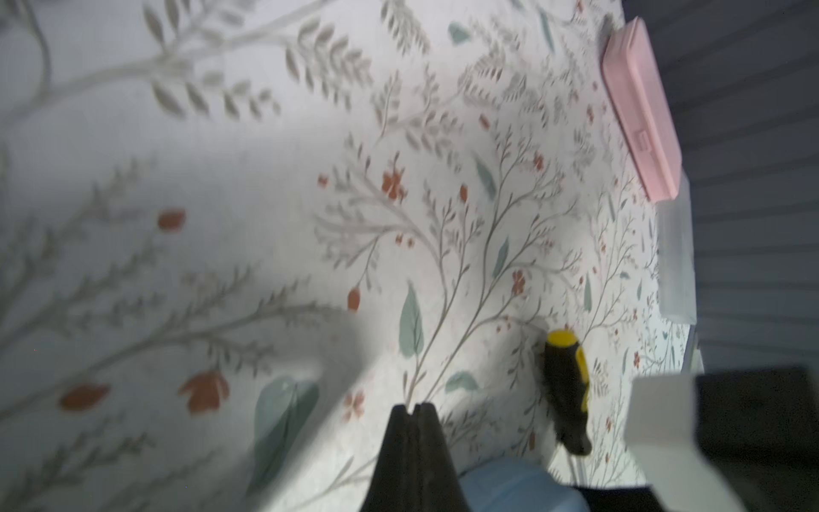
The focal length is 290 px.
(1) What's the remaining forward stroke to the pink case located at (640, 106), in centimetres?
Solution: 28.3 centimetres
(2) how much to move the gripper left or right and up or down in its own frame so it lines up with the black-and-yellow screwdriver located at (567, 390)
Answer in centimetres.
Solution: right 9.9 centimetres / down 6.2 centimetres
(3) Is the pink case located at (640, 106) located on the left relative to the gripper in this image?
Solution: no
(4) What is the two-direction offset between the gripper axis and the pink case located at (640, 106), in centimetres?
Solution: right 25.1 centimetres / up 8.3 centimetres
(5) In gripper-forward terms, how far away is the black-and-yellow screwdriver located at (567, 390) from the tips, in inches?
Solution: 2.4 inches
